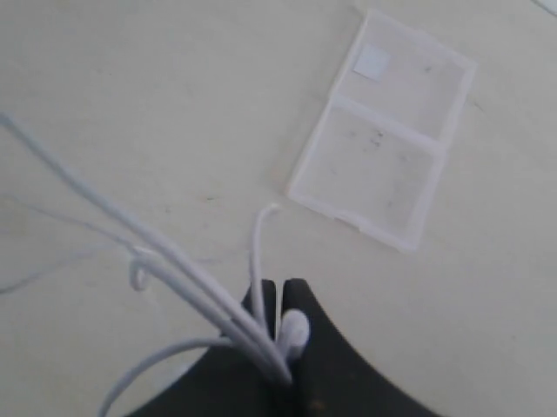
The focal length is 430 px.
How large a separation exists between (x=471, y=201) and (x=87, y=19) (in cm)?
35.1

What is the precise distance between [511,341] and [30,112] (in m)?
0.415

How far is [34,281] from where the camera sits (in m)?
0.296

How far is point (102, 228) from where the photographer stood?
1.023 feet

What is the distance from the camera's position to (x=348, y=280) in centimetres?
33.7

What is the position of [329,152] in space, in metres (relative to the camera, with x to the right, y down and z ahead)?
(0.043, -0.033, 0.357)

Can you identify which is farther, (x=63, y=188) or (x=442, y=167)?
(x=442, y=167)

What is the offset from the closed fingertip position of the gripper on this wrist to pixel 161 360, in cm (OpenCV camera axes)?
(-7.8, 8.2, 17.1)

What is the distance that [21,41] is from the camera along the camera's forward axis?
0.332 metres

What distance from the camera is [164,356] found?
29.2cm

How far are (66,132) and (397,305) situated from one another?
286 millimetres

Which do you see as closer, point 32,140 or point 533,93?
point 32,140

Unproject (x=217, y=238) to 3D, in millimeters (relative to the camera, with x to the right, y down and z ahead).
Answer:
(-46, 36, 325)

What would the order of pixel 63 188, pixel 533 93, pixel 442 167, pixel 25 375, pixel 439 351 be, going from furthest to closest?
pixel 533 93, pixel 442 167, pixel 439 351, pixel 63 188, pixel 25 375

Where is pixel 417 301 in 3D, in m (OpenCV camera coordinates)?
(0.111, 0.088, 0.343)

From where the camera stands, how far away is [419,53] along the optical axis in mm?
395

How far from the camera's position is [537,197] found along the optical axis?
38.4cm

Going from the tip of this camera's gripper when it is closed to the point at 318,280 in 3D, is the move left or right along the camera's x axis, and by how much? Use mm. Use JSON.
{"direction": "right", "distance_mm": 32}

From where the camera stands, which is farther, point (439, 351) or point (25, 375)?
point (439, 351)

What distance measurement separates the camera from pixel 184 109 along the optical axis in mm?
343

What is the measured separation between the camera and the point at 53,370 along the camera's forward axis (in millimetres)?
284

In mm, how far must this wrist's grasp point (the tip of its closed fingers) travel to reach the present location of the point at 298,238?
217

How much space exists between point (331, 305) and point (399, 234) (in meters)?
0.082

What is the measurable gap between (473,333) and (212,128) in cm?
26.6

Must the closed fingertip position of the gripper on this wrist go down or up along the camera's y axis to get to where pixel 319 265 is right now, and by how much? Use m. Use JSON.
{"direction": "down", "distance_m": 0.026}

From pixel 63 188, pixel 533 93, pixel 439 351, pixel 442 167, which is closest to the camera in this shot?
pixel 63 188

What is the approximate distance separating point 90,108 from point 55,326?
159 millimetres
